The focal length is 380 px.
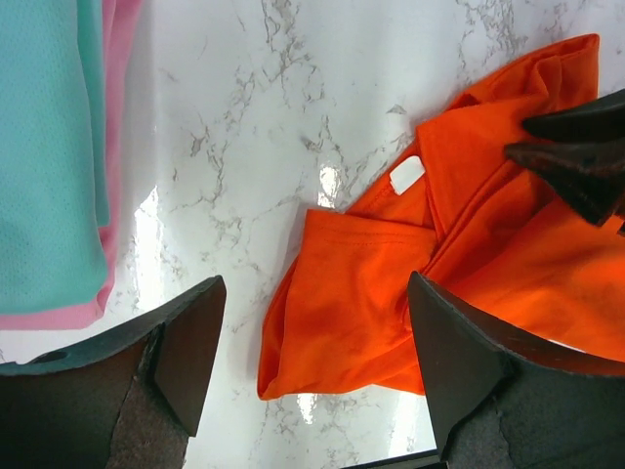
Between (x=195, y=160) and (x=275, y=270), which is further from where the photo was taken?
(x=275, y=270)

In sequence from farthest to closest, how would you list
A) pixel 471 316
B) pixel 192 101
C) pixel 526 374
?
pixel 192 101, pixel 471 316, pixel 526 374

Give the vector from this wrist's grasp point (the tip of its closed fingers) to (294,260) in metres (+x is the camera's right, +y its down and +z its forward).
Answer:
(-0.015, -0.002, 0.118)

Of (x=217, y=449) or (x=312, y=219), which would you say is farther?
(x=217, y=449)

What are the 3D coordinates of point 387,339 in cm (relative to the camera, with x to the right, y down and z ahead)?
(5.1, 7.6, 28.3)

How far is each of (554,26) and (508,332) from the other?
28.2 cm

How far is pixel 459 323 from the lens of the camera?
9.6 centimetres

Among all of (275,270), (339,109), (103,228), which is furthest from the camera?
(275,270)

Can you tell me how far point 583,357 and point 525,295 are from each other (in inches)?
8.05

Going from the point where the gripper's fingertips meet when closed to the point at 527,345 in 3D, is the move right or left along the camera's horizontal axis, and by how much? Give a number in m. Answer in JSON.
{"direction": "right", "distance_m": 0.046}

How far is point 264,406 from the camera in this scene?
0.298 m

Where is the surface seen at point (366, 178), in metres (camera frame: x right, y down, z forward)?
(0.034, -0.040, 0.265)

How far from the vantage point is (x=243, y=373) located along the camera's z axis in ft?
0.930

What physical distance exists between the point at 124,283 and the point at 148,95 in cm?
11.5

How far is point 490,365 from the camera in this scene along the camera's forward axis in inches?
3.08

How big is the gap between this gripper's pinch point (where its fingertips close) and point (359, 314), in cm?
13.6

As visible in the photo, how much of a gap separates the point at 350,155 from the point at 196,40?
11.4 centimetres

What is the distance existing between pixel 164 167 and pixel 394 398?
26.6 cm

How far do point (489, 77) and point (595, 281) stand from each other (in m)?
0.156

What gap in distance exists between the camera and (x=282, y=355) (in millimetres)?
260

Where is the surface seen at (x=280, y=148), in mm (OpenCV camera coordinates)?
(-24, -56, 242)

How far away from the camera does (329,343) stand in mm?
268

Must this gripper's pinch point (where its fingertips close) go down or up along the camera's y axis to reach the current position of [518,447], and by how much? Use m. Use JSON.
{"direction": "down", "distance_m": 0.020}

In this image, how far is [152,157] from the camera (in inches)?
8.73

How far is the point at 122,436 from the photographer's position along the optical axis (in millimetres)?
73

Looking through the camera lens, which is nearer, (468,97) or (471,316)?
(471,316)

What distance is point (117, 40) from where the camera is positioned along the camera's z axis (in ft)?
0.582
